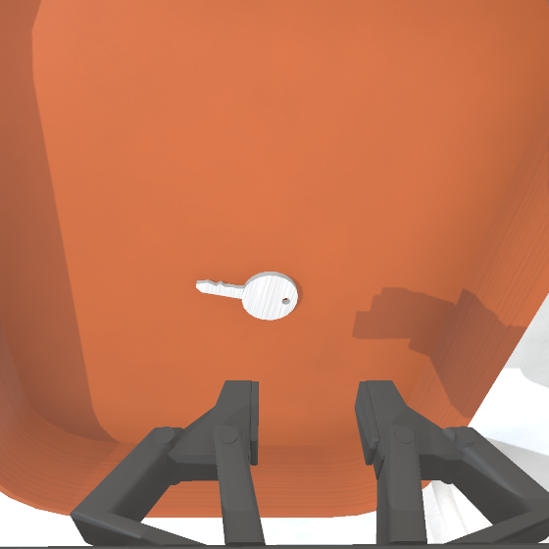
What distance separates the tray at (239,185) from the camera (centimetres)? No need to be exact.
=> Close to 17 cm.
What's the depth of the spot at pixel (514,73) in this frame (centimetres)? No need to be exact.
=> About 15 cm.
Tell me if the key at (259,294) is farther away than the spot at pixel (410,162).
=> yes
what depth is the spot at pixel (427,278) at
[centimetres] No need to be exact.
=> It's 20 cm away.
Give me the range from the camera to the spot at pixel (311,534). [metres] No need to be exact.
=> The camera is 0.35 m from the spot at pixel (311,534).
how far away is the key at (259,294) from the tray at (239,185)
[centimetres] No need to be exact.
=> Looks like 5 cm.
